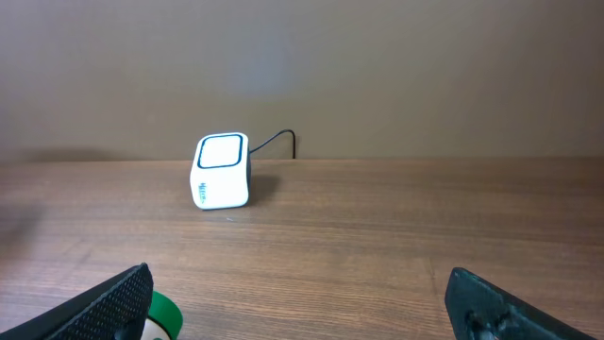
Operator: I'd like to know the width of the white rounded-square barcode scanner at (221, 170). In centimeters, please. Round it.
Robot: About 9 cm.
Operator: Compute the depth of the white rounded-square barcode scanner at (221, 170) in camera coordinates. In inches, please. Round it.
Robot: 19 in.
